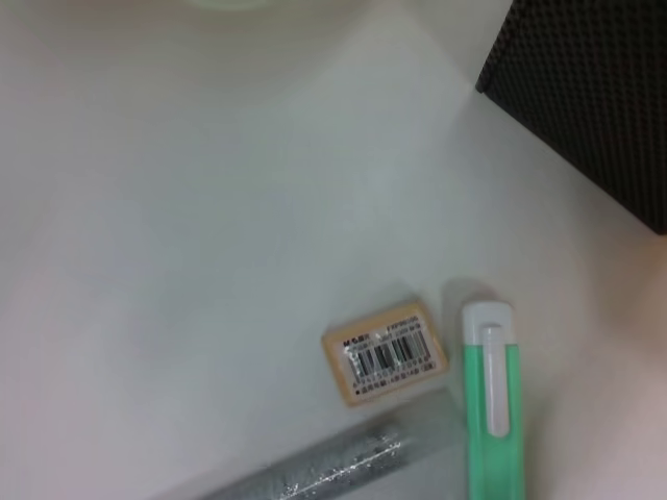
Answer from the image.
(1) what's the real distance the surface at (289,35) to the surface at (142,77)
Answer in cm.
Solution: 4.8cm
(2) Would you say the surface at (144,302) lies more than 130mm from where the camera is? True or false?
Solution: true
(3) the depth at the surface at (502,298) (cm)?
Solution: 18.9cm
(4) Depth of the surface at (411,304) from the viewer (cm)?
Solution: 18.2cm
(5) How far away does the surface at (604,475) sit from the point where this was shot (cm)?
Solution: 18.3cm
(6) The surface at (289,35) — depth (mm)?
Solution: 199mm
